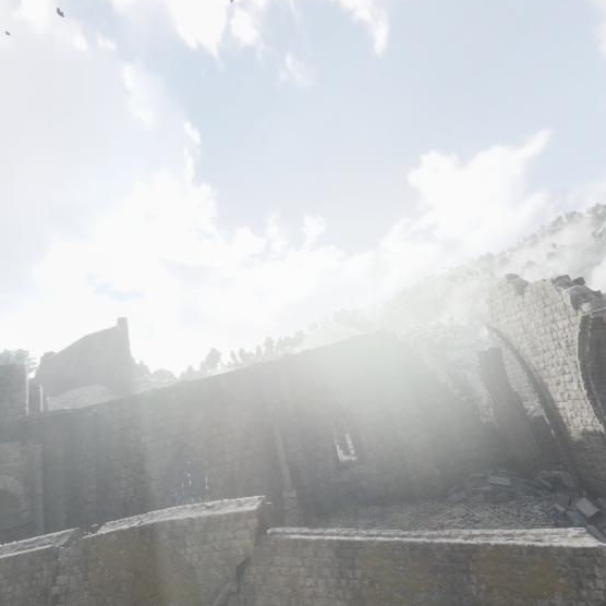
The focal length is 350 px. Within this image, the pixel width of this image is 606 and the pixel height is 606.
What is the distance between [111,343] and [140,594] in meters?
48.0

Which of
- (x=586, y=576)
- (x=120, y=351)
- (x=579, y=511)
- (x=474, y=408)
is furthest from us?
(x=120, y=351)

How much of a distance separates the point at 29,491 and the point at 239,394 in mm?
9197

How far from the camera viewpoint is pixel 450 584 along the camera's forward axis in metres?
6.47

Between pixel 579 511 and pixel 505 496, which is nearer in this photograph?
pixel 579 511

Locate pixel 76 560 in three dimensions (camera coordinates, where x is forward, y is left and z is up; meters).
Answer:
(7.42, 4.80, -5.46)

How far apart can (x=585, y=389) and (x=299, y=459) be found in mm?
10934

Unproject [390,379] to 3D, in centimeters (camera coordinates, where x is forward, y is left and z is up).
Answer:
(1673, -406, -364)

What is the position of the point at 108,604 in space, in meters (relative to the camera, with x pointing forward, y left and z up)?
(7.15, 3.95, -6.10)

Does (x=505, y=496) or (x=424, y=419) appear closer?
(x=505, y=496)

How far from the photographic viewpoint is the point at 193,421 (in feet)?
55.2

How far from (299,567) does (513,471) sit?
1216cm

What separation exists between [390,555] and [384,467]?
9906 millimetres

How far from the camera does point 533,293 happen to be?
1165 centimetres

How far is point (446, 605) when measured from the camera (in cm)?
646

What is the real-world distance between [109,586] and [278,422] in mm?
9003

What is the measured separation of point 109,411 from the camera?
17139mm

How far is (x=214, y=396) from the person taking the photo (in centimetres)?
1713

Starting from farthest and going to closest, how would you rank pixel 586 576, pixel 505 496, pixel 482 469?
pixel 482 469
pixel 505 496
pixel 586 576

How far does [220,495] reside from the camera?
52.1 ft

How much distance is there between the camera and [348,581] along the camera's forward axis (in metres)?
6.71

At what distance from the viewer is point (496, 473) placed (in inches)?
609

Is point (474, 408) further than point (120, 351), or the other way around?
point (120, 351)
